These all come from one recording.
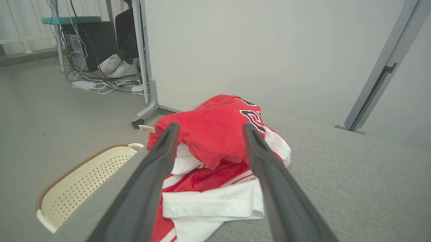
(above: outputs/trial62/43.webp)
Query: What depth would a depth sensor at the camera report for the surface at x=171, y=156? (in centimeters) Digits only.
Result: 8.6
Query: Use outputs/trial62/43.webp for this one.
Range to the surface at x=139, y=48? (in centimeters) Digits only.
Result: 95.3
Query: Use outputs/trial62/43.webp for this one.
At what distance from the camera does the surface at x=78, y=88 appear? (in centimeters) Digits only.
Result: 135.5
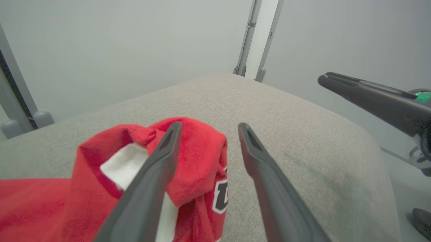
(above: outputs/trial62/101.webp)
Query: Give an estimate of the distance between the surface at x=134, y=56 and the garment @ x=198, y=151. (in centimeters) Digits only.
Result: 58.4
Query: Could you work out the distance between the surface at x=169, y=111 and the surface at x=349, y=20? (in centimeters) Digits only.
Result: 88.9
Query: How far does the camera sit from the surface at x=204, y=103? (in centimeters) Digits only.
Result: 35.4
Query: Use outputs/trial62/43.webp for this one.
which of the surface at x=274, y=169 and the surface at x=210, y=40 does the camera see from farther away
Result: surface at x=210, y=40
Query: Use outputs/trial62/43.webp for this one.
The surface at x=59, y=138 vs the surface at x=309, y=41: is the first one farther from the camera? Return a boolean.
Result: true
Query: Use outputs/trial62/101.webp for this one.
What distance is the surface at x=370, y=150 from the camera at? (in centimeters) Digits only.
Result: 31.3
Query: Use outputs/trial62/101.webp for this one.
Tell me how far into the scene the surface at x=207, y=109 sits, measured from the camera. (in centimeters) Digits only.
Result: 33.5
